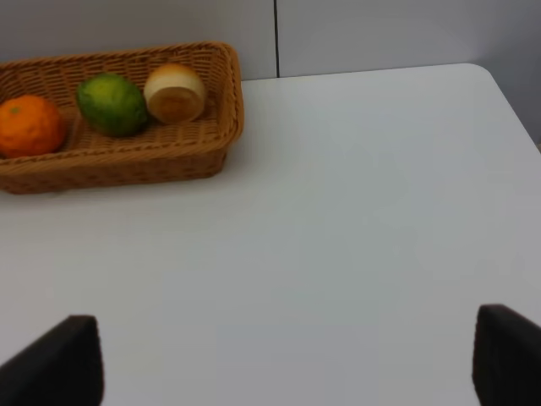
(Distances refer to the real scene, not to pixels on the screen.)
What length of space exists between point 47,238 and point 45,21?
0.276m

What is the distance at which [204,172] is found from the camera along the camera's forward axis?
1.761ft

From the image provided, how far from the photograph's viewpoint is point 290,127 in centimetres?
60.2

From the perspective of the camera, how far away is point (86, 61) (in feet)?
2.056

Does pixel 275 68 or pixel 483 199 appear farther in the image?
pixel 275 68

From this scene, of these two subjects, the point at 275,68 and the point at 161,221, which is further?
the point at 275,68

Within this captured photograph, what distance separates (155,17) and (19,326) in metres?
0.377

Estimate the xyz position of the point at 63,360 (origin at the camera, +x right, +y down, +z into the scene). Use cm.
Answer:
(-4.1, 3.0, 10.2)

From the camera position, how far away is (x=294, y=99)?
641 millimetres

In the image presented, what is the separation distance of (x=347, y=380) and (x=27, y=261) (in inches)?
12.26

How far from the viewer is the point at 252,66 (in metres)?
0.665

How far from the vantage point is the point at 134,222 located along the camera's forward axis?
0.509 metres

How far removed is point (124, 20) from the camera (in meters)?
0.610

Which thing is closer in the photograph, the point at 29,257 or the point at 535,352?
the point at 535,352

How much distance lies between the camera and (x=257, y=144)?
584 millimetres

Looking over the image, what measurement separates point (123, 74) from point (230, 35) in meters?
0.140

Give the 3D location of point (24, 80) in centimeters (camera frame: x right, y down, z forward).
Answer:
(-30.3, -15.6, 63.8)
